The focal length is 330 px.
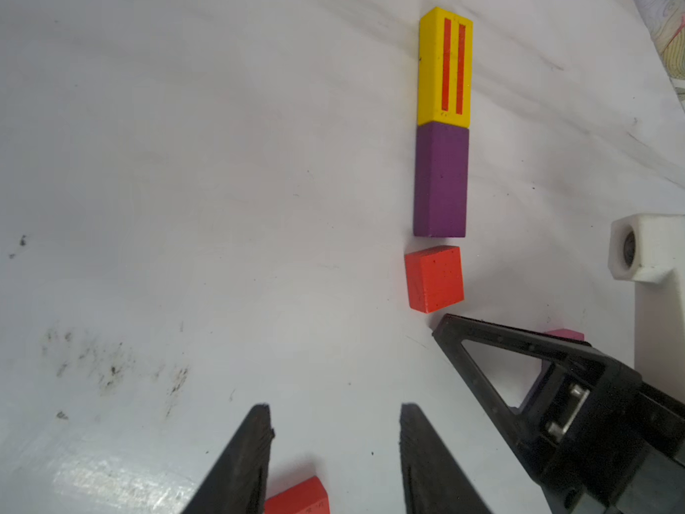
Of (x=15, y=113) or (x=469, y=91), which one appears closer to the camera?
(x=15, y=113)

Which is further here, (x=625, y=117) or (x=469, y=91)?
(x=625, y=117)

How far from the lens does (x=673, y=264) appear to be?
0.157 meters

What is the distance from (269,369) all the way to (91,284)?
0.266ft

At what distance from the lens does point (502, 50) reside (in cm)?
21.8

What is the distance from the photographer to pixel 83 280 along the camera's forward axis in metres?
0.125

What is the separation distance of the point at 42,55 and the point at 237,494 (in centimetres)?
14.7

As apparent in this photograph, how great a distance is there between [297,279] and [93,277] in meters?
0.083

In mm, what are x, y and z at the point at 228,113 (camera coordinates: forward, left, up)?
(143, 51, 59)

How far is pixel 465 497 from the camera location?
66 mm

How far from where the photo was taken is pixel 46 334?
0.122 meters

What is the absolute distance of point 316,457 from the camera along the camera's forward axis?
7.04 inches

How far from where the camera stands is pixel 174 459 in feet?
0.481

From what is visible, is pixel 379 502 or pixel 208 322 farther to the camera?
pixel 379 502

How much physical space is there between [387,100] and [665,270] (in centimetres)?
15.4

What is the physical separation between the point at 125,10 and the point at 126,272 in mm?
95

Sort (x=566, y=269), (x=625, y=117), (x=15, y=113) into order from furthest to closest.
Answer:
(x=625, y=117) > (x=566, y=269) > (x=15, y=113)

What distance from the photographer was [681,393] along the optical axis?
0.158m

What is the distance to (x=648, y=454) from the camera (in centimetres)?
13.8

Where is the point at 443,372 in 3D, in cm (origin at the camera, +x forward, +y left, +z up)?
(21.6, -6.3, -6.7)

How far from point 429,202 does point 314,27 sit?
10.2cm

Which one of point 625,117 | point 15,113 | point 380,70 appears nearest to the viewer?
point 15,113

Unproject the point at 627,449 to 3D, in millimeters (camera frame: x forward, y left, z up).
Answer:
(144, -116, -73)
